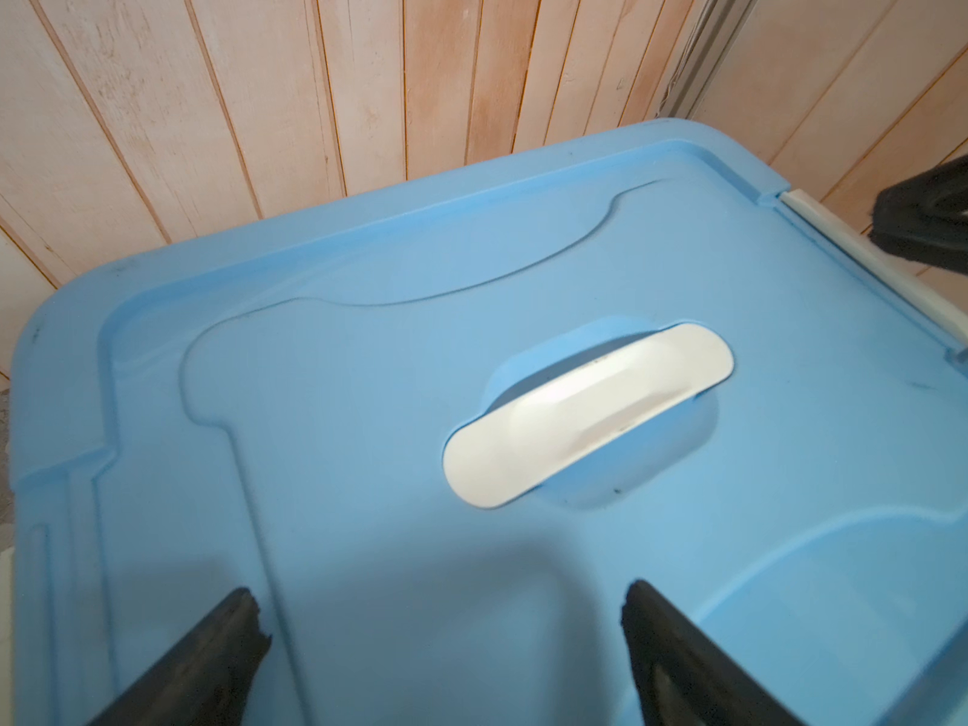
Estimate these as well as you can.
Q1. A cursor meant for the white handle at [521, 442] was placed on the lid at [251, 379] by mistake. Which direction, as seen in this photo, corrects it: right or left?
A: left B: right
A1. B

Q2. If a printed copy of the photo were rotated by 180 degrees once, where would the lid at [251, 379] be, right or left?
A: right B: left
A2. A

